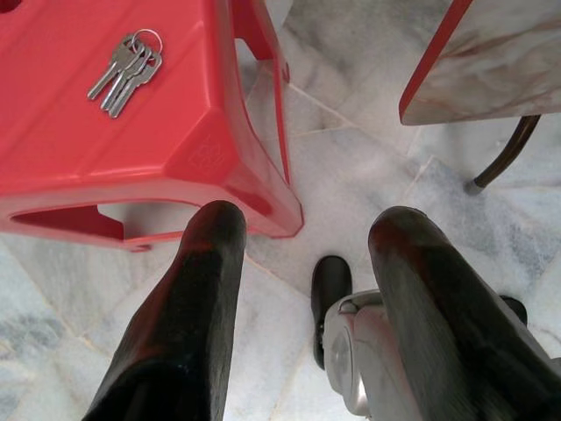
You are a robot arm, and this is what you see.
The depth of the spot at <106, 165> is 22.2 centimeters.
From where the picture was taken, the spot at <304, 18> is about 68.5 centimeters away.
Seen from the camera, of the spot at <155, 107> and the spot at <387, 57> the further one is the spot at <387, 57>.
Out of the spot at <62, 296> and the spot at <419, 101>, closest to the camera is the spot at <419, 101>.
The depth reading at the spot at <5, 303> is 69.2 centimeters.
